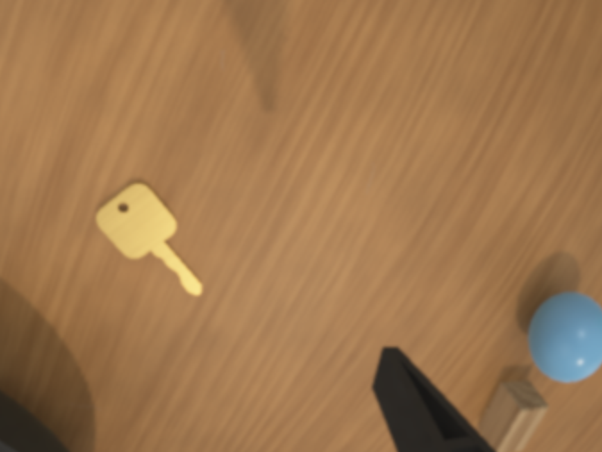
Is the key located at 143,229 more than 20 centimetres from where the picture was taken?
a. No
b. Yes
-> a. No
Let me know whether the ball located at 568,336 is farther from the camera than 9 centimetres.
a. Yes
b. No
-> a. Yes
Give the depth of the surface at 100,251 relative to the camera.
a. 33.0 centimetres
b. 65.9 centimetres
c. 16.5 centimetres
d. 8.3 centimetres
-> c. 16.5 centimetres
